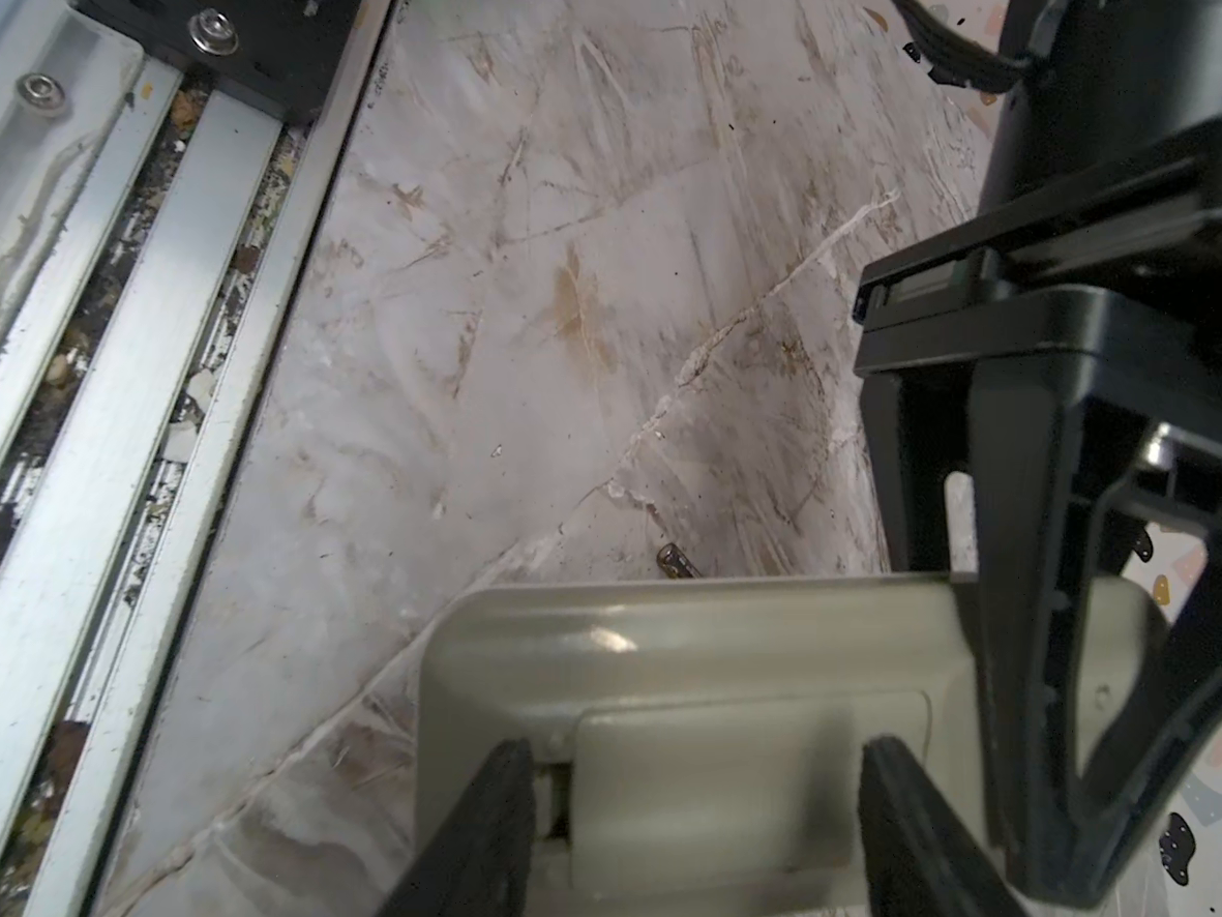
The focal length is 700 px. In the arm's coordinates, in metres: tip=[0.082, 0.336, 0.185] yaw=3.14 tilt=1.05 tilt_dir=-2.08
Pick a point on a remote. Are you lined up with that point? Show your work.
Remote: pixel (692, 624)
Spot straight below the gripper: (668, 772)
Offset right in the picture: about 0.003 m
Offset up in the picture: about 0.019 m
Picture right, in the arm's axes = (cos(yaw), sin(yaw)) = (cos(3.14), sin(3.14)) = (-1.000, 0.002)
Picture up, in the arm's axes = (-sin(yaw), cos(yaw)) = (-0.002, -1.000)
Move = offset right * picture right + offset up * picture up = 0.003 * (-1.000, 0.002) + 0.019 * (-0.002, -1.000) = (-0.003, -0.019) m
New position = tip + move = (0.082, 0.336) + (-0.003, -0.019) = (0.079, 0.317) m
Distance to move = sqrt((-0.003)^2 + (-0.019)^2) = 0.019 m
Lined up (within 0.02 m)? 0.019 < 0.02, so yes
